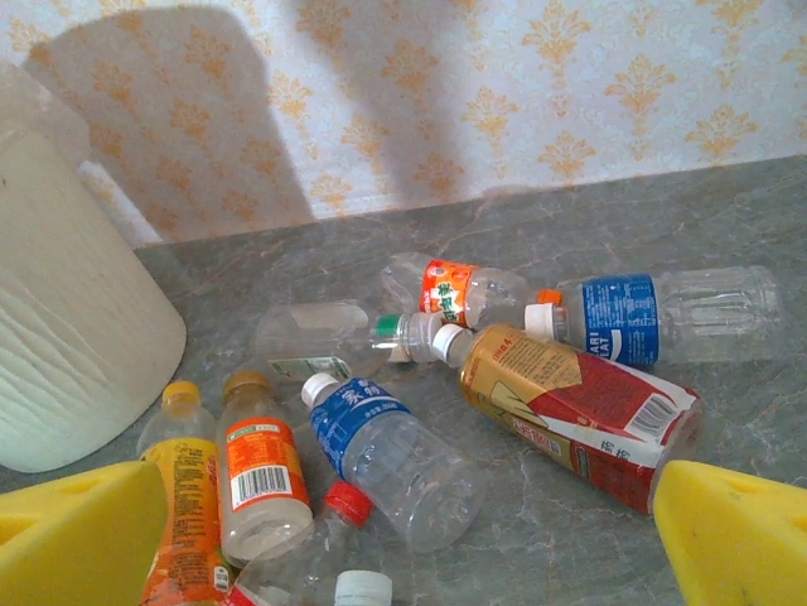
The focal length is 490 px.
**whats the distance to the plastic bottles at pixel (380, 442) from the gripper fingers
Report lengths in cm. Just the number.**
22.4

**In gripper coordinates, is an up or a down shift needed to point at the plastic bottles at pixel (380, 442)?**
down

